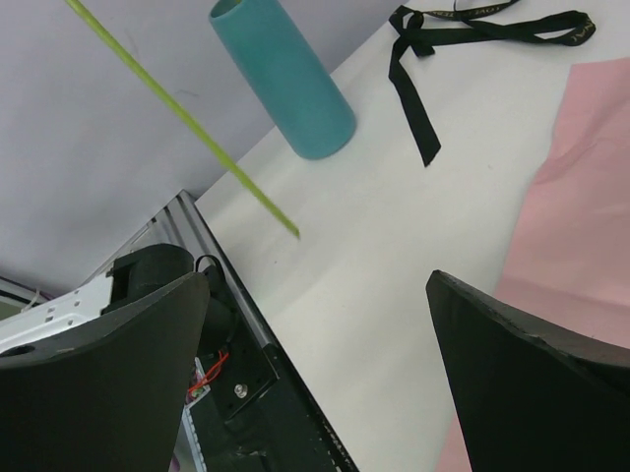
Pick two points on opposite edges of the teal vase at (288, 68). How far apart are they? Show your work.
Actual size ≈ 8.4 cm
Edge pixels: (254, 91), (313, 52)
Size in the image = √((313 − 254)² + (91 − 52)²) = 71 px
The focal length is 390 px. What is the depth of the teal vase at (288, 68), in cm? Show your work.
Distance = focal length × actual size / size in the image = 390 × 8.4 / 71 = 46.1 cm
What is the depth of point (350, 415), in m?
0.343
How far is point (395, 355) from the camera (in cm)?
35.0
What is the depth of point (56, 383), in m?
0.065
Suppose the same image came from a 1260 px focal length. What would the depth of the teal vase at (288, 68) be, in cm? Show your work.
Distance = focal length × actual size / size in the image = 1260 × 8.4 / 71 = 149.1 cm
